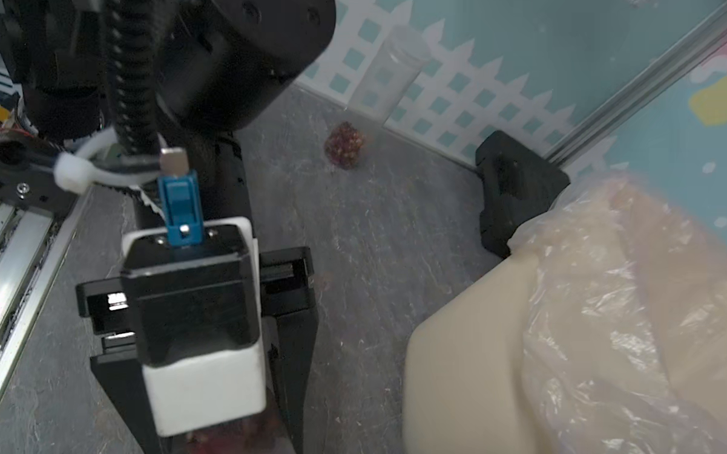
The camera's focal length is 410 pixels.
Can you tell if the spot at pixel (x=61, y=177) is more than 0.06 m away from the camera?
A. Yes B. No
A
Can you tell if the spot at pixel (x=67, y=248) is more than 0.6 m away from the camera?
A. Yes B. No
B
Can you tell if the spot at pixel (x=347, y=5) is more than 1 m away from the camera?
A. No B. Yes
A
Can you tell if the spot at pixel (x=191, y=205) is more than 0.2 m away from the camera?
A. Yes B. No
B
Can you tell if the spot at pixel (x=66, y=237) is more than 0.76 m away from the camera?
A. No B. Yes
A
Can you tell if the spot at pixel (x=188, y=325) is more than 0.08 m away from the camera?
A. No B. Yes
B
